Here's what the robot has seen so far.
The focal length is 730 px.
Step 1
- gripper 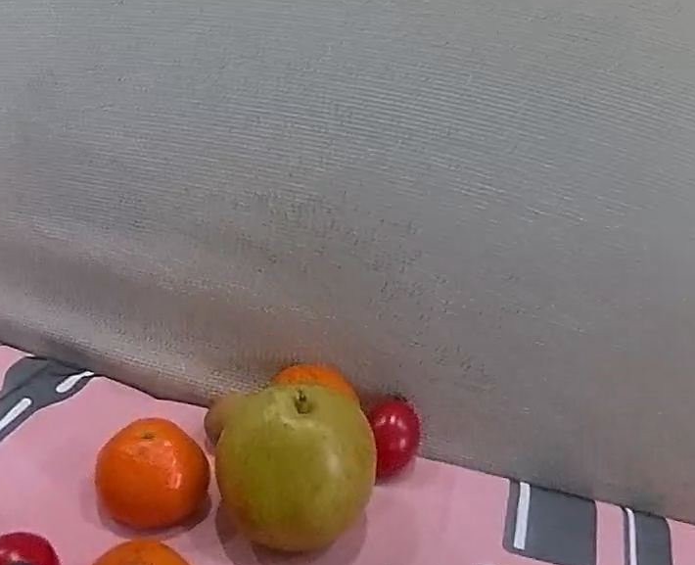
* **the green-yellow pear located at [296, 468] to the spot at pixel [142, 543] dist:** 0.061 m
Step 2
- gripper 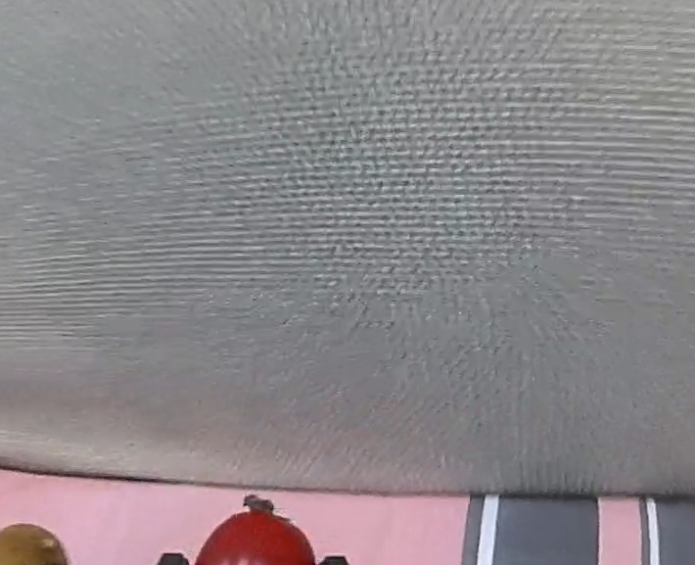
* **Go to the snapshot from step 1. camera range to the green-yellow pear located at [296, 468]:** 0.254 m
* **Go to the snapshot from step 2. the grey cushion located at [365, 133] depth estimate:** 0.174 m
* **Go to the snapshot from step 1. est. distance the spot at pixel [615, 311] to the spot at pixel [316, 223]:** 0.135 m
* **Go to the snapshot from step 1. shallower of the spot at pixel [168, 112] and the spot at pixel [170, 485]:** the spot at pixel [170, 485]
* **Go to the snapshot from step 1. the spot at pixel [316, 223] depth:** 0.325 m
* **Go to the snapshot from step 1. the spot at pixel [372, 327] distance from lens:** 0.332 m
